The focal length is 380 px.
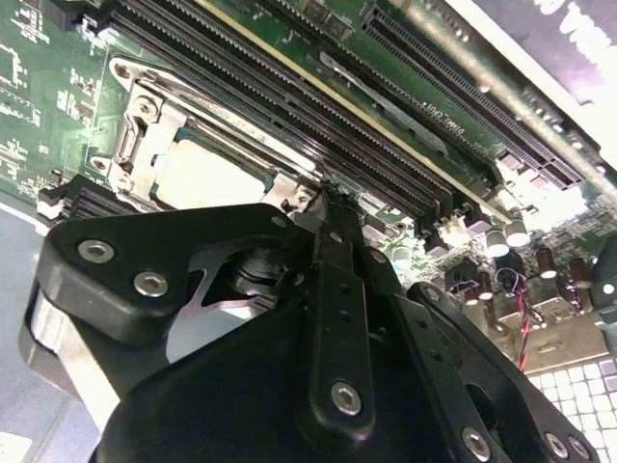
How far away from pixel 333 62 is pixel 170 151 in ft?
0.257

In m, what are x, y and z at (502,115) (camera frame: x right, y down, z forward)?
(0.058, -0.034, 0.113)

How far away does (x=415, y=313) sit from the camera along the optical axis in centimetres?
9.4

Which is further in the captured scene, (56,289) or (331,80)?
(331,80)

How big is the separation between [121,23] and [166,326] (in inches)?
4.00

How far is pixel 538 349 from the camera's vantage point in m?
0.174

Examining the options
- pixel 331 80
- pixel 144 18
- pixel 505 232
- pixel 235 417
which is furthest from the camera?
pixel 505 232

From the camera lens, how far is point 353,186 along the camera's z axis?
15.7cm

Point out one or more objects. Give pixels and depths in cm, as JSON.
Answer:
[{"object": "motherboard", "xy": [288, 40], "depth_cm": 9.7}]

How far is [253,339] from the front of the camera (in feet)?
0.245

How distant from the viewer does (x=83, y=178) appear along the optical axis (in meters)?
0.184

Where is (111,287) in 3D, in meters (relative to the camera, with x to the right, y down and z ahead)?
(-0.034, 0.010, 0.066)

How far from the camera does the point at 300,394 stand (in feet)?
0.209

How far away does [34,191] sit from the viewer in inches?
7.88

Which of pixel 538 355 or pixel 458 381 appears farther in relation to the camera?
pixel 538 355

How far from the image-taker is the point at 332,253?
0.113 metres

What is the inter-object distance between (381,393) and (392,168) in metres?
0.089

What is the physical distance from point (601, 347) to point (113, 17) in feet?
0.706
